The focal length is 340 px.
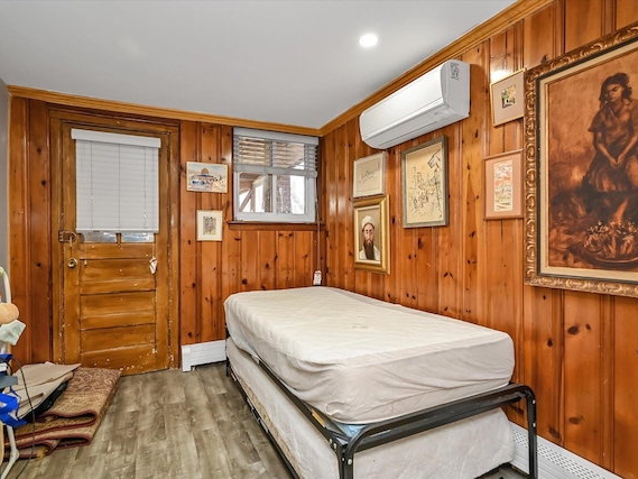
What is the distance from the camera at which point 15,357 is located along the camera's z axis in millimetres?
2591

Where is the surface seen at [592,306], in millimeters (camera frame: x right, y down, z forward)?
(1157, 285, 1465)

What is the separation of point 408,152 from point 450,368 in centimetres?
154

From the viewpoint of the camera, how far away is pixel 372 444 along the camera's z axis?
4.06ft

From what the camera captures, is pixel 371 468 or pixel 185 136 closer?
pixel 371 468

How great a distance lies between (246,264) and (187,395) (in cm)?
127

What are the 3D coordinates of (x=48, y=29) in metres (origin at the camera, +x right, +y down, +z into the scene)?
(-1.48, -1.15, 1.81)

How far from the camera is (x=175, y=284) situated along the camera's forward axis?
3105mm

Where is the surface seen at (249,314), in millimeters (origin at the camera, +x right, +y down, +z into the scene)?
(-449, 482, 2165)

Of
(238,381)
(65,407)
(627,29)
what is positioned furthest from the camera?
(238,381)

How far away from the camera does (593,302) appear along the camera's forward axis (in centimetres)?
146

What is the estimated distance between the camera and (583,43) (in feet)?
4.87

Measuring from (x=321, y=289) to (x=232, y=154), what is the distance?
1579 millimetres

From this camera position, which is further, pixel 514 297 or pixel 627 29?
pixel 514 297

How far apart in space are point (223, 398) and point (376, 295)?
1441 millimetres

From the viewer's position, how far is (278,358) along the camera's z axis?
5.43 ft

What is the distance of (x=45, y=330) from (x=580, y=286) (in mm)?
3585

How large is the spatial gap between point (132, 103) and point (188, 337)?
2.13 metres

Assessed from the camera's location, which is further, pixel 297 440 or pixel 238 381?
pixel 238 381

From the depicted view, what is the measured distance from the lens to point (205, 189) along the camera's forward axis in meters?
3.18

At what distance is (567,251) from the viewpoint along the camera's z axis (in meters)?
1.51

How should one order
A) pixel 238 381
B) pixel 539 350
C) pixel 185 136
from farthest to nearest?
pixel 185 136
pixel 238 381
pixel 539 350

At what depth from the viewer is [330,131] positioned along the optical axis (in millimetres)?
3553
